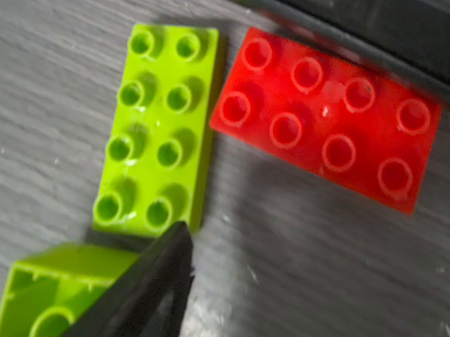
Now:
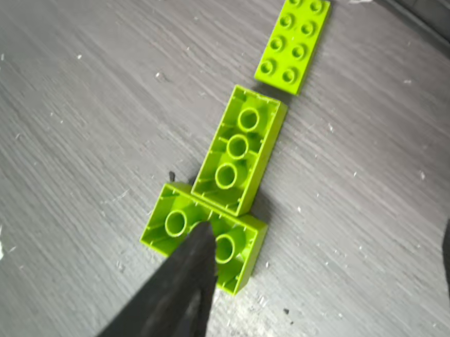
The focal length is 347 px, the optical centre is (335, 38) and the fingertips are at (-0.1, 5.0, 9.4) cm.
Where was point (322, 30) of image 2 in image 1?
[213, 90]
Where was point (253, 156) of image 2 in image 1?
out of view
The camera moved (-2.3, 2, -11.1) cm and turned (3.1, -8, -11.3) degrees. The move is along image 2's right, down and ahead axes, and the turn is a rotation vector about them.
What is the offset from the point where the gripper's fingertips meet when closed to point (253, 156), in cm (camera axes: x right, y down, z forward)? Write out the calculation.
Same point in image 1: out of view, so can't triangulate
Depth ≈ 21.0 cm
Right of the camera ≈ -5.0 cm
Down from the camera ≈ 6.7 cm
Offset = (right, down, depth) - fingertips = (-5.0, 6.7, 21.0) - (-0.1, 5.0, 9.4) = (-4.9, 1.7, 11.6) cm
If I closed now, would that point be between the fingertips? no
